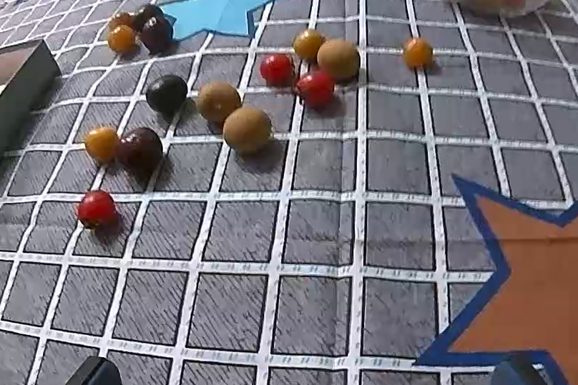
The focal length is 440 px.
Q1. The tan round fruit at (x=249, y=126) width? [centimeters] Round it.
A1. Around 3 centimeters

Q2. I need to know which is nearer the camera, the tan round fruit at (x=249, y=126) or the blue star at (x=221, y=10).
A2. The tan round fruit

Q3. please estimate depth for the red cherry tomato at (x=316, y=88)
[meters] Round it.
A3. Around 0.25 meters

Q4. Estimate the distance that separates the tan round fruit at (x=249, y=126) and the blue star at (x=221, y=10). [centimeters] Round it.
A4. Around 17 centimeters

